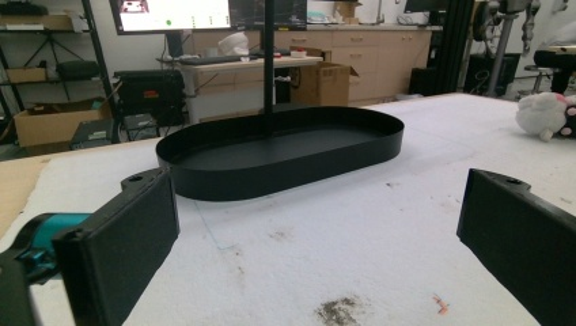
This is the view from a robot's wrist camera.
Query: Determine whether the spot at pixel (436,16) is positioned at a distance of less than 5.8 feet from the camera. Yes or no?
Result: no
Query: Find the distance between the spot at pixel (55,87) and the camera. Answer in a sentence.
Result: The photo places the spot at pixel (55,87) at a depth of 8 feet.
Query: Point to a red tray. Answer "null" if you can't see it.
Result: null
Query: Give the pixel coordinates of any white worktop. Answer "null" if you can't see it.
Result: (379,224)
